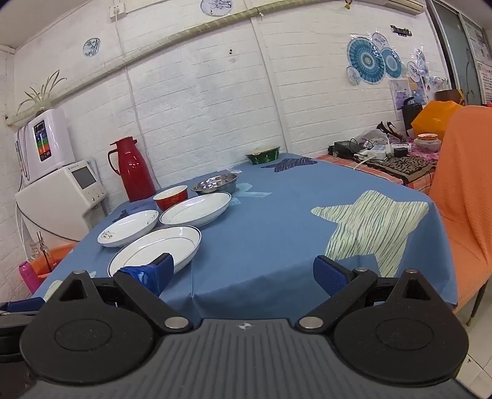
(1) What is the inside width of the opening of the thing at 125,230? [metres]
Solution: 0.170 m.
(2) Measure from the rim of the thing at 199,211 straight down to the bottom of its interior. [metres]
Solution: 0.024 m.
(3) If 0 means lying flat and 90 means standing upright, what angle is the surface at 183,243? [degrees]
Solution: 10 degrees.
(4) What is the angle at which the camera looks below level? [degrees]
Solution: 18 degrees.
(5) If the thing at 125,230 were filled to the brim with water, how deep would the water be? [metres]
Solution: 0.029 m.
